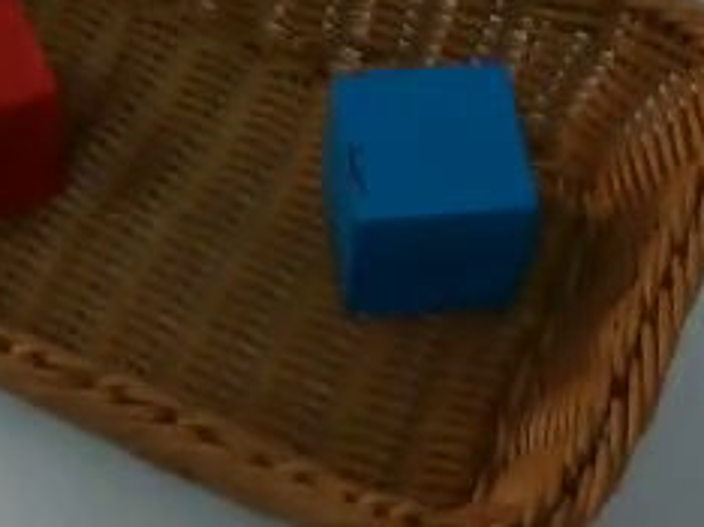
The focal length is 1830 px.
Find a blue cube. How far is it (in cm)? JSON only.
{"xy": [425, 164], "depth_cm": 48.5}
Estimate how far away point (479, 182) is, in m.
0.48
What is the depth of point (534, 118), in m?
0.55
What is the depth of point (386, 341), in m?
0.52
